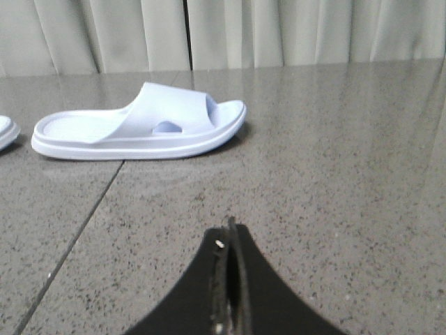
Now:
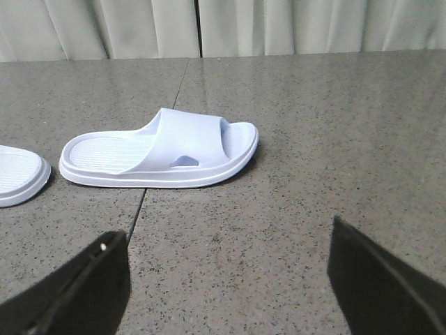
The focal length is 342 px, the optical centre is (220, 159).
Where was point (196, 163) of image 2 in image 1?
[179, 130]
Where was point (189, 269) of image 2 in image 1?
[166, 223]
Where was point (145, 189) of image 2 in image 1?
[123, 161]
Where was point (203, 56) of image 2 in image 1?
[193, 69]
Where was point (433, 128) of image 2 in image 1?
[428, 109]
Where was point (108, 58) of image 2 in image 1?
[98, 72]
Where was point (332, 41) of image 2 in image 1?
[319, 52]
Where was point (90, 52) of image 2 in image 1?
[80, 67]
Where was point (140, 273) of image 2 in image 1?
[108, 229]
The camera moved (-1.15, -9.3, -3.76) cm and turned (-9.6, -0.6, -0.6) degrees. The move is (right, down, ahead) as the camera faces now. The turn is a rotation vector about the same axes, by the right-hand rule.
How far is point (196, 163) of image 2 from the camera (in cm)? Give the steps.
Match in image 1: (179, 130)
Lens distortion: small
Without the rotation = (179, 130) rotated by (9.6, 0.6, 0.6) degrees = (182, 71)
Disparity in y = 71 - 163 = -92 px
Pixels from centre = 71 - 159 = -88 px
Depth = (focal length × move down - pixels from centre × move ahead) / disparity = (342 × (-9.3) - (-88) × (-3.76)) / (-92) = (-3180.6 - 330.88) / (-92) = -3511.48 / (-92) = 38.2 cm
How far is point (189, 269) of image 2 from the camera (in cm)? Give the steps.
Match in image 1: (166, 223)
Lens distortion: small
Without the rotation = (166, 223) rotated by (9.6, 0.6, 0.6) degrees = (170, 164)
Disparity in y = 164 - 269 = -105 px
Pixels from centre = 164 - 159 = 5 px
Depth = (focal length × move down - pixels from centre × move ahead) / disparity = (342 × (-9.3) - 5 × (-3.76)) / (-105) = (-3180.6 - (-18.8)) / (-105) = -3161.8 / (-105) = 30.1 cm
